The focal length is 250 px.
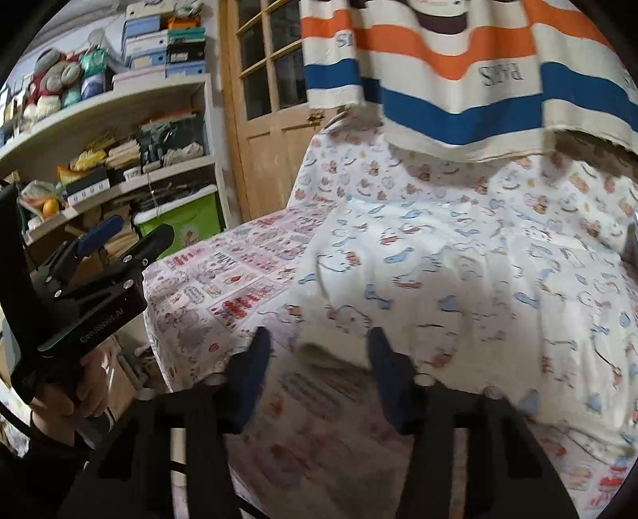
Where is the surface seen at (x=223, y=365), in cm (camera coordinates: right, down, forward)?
(-6.7, 6.7, 15.3)

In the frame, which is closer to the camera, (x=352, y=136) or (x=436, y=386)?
(x=436, y=386)

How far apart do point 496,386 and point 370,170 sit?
540 millimetres

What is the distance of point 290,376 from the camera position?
0.466 feet

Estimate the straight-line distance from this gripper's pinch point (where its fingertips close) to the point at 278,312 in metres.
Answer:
0.069

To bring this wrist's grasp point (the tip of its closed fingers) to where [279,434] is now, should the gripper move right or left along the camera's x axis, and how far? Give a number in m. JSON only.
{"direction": "left", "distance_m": 0.023}

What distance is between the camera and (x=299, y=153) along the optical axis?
0.913m

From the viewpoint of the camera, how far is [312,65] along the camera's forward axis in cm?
40.1

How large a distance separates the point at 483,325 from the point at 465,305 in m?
0.022

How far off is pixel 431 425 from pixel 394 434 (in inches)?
2.56

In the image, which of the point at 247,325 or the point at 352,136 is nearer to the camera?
the point at 247,325

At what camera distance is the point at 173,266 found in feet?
0.991

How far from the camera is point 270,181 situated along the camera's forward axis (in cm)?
111.5

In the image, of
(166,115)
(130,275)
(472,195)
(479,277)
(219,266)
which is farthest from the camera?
(166,115)

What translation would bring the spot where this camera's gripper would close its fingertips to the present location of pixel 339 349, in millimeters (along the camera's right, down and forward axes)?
(12, 16, 25)

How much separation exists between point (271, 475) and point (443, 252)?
0.797 ft

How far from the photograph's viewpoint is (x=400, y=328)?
150 millimetres

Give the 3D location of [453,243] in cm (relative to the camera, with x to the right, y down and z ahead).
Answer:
(15.7, -3.0, 25.6)

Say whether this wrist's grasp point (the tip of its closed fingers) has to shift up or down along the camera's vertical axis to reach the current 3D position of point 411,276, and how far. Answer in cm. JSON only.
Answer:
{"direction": "up", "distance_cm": 3.0}

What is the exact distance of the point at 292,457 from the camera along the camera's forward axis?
98 millimetres

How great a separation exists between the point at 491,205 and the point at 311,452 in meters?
0.490

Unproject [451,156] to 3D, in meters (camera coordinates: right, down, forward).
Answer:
(0.221, -0.189, 0.336)

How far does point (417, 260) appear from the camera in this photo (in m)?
0.231

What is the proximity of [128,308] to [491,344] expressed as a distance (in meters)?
0.217

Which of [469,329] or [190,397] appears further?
[469,329]

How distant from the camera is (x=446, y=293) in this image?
16.7cm

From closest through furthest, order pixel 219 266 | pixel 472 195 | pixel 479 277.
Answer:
1. pixel 479 277
2. pixel 219 266
3. pixel 472 195
